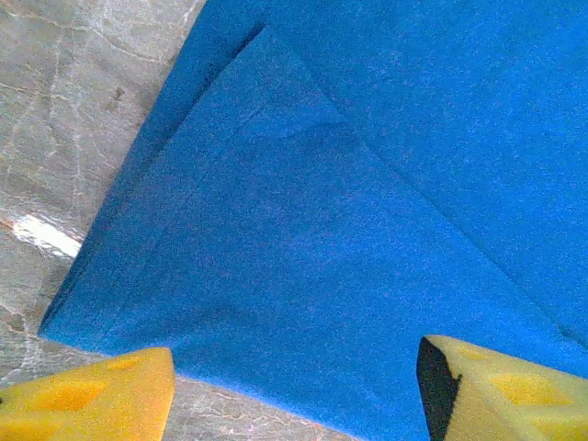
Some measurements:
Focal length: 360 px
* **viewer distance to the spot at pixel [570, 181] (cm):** 18.7
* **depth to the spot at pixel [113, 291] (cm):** 13.8
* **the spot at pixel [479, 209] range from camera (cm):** 17.7
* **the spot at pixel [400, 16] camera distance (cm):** 14.1
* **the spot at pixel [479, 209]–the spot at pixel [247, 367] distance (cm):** 13.4
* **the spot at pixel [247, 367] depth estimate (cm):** 16.4
